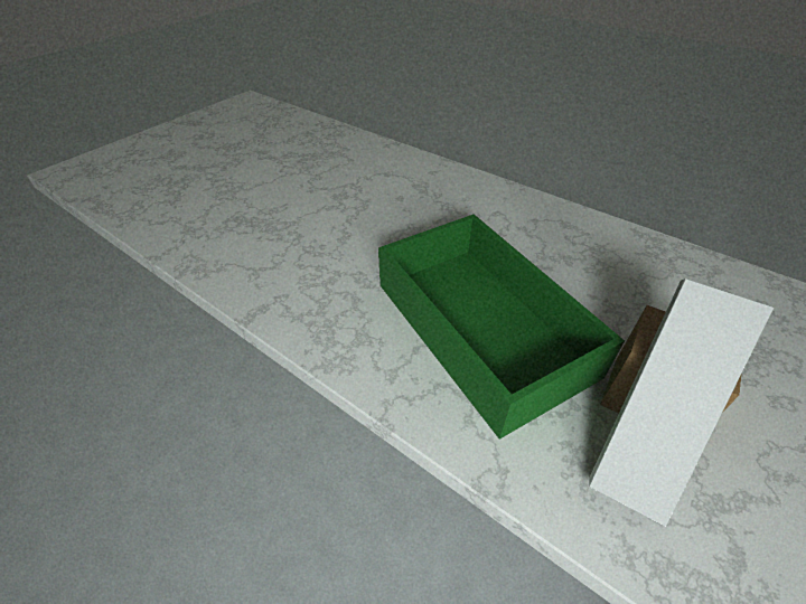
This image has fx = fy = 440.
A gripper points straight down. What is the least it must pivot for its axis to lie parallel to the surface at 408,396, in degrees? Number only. 90
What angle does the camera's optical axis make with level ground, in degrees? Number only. 46
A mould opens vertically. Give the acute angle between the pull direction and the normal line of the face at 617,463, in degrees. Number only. 47
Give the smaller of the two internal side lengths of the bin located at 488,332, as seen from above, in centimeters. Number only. 13.9
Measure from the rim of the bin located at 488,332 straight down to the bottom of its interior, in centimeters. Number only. 6.2
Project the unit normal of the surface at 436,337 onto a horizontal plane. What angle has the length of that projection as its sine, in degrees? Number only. 90
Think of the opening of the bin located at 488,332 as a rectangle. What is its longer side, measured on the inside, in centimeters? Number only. 25.4
